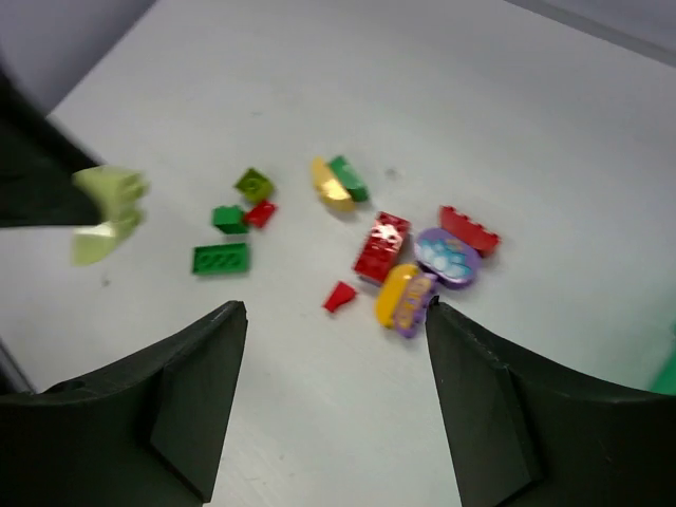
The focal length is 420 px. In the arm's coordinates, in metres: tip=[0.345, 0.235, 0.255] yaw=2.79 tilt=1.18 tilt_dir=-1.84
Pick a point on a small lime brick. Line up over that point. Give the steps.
Small lime brick: pixel (255, 185)
Where the gripper would land: (393, 357)
Gap right in the image ≈ -0.144 m
Gap up in the image ≈ 0.188 m
Image right, in the arm's axes = (cos(yaw), sin(yaw)) = (cos(2.79), sin(2.79)) = (-0.939, 0.344)
Image up, in the arm's axes = (-sin(yaw), cos(yaw)) = (-0.344, -0.939)
Move = gap right × image right + gap up × image up = -0.144 × (-0.939, 0.344) + 0.188 × (-0.344, -0.939) = (0.071, -0.226) m
Goal = tip + move = (0.345, 0.235) + (0.071, -0.226) = (0.416, 0.009) m
Length of the move = √(0.071² + (-0.226)²) = 0.237 m
Lined up before moving (within 0.02 m)? 0.237 ≥ 0.02, so no
